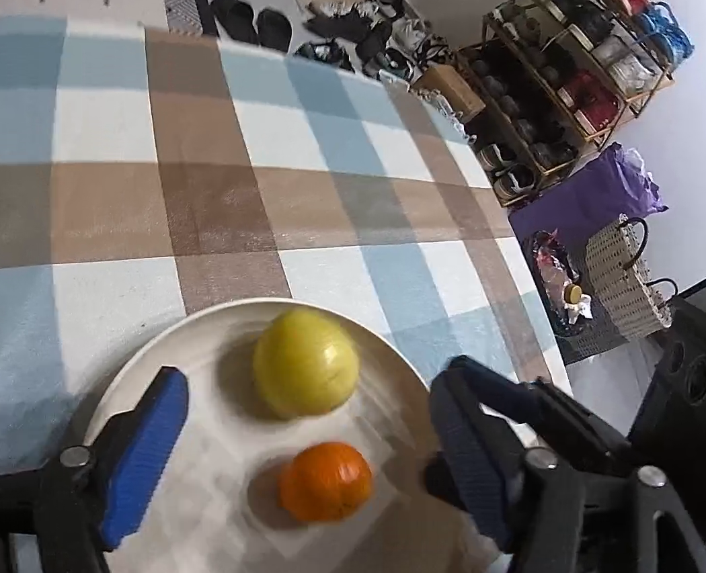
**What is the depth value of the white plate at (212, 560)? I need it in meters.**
0.147 m

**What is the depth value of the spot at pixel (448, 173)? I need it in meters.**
0.412 m

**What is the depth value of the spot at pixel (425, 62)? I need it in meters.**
1.575 m

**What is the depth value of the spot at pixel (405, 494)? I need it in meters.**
0.218 m

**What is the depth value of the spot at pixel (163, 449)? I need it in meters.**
0.091 m

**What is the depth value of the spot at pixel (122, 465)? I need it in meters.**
0.071 m

